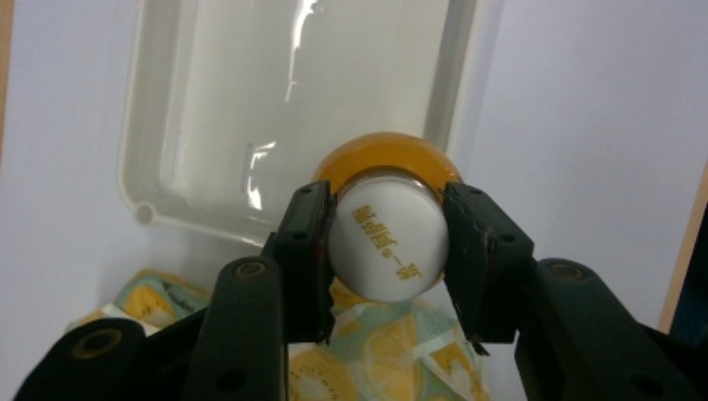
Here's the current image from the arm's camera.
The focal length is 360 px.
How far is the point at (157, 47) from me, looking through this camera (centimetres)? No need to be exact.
around 24 cm

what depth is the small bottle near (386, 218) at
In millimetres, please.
around 92 mm

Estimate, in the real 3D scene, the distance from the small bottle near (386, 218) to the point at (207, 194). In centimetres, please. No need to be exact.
around 21 cm

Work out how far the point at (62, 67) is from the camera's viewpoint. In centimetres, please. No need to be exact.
around 27 cm

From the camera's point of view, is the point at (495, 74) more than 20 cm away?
yep

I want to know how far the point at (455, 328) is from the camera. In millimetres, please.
around 223 mm

